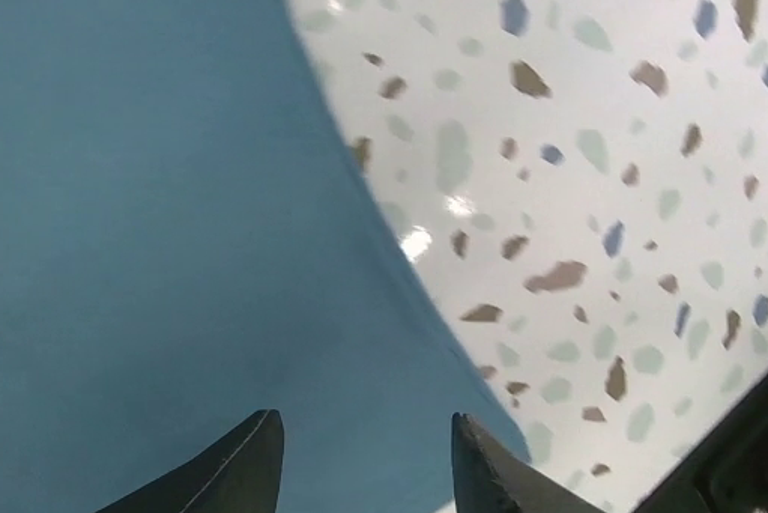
Prompt: In the photo, does the teal cloth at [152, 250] appear to the left of the hand? Return JSON.
Response: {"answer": true}

Prompt: How far does the hand need to go straight ahead to be even with the teal cloth? Answer in m. Return JSON.
Response: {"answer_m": 0.072}

